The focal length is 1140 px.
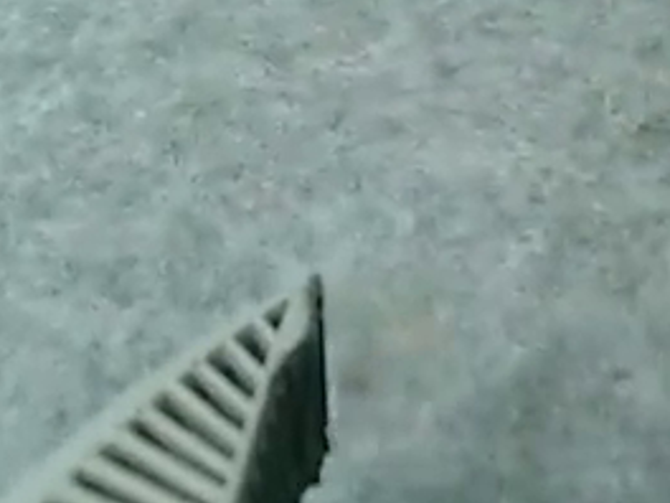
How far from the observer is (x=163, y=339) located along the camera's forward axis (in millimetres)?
203

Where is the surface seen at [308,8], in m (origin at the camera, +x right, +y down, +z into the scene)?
(-0.006, -0.050, 0.234)

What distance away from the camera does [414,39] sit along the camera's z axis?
229 mm

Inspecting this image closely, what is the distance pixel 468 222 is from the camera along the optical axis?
21.0cm

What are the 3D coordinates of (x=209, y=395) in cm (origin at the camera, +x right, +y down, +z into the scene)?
(-1.1, 1.3, 10.8)

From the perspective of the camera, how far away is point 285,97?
0.736ft

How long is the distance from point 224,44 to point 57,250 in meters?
0.05

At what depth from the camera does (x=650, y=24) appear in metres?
0.23

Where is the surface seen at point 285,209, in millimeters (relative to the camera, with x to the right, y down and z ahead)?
(-9, -8, 213)

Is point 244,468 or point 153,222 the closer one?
point 244,468

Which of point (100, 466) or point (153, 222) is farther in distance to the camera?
point (153, 222)

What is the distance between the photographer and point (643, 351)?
19.7 centimetres

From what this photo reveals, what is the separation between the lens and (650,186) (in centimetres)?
21.2

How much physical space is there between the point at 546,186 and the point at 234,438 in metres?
0.12

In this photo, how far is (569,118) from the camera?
0.22 m

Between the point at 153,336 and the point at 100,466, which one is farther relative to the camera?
the point at 153,336

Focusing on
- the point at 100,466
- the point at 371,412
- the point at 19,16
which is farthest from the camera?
the point at 19,16

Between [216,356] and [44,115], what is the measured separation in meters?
0.13

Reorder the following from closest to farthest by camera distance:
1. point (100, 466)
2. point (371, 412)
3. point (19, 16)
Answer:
point (100, 466) → point (371, 412) → point (19, 16)

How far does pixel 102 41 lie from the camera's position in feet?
0.76

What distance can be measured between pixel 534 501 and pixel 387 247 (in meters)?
0.05

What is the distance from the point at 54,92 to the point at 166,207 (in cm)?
3.5
